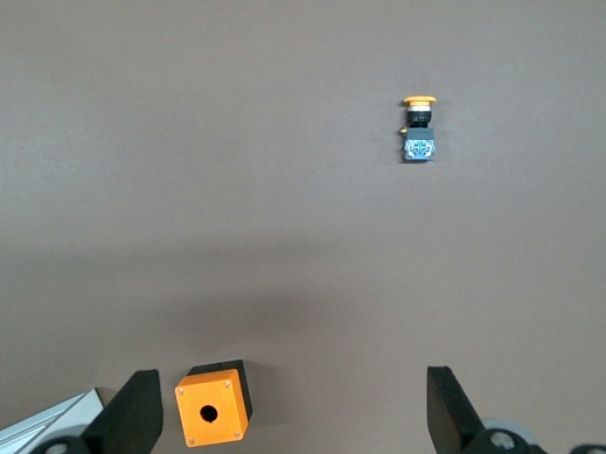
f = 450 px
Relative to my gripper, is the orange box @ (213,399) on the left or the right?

Going by the photo, left.

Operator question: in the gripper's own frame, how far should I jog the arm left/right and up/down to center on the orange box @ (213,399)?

You'd move 0.119 m to the left and 0.209 m down.

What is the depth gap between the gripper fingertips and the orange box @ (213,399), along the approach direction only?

About 0.358 m, forward only.

